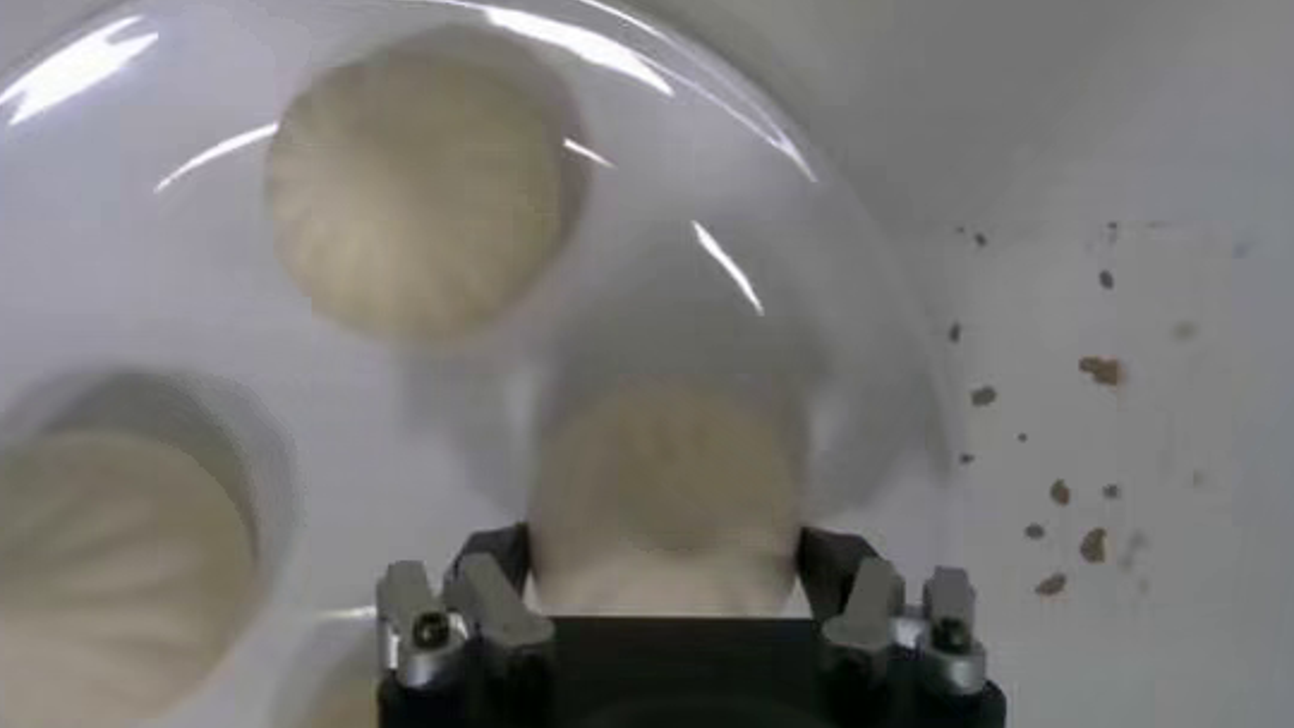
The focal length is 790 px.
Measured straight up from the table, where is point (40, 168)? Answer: 0.020 meters
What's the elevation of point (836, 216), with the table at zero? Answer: 0.025 meters
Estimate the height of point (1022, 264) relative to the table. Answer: 0.000 meters
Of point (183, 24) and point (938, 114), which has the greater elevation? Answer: Point (183, 24)
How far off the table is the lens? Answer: 0.243 meters
